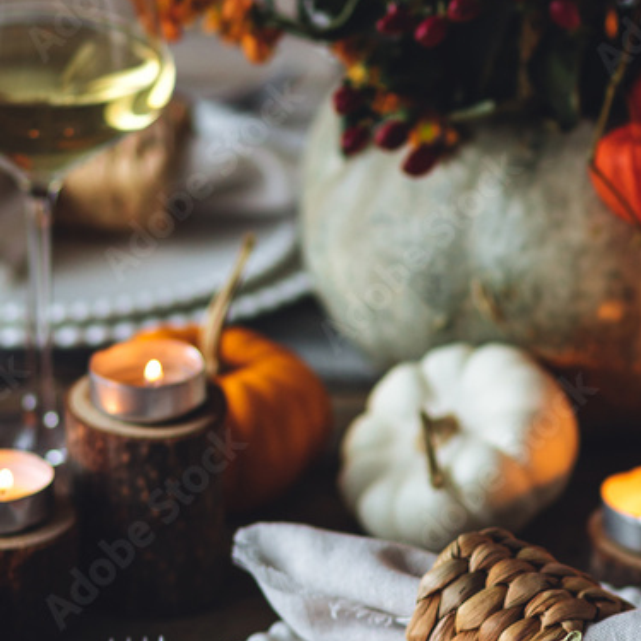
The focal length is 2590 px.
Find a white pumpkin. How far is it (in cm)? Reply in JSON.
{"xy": [458, 445], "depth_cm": 108.9}
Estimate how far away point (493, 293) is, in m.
1.149
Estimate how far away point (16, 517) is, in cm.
99.6
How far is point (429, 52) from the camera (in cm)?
112.0
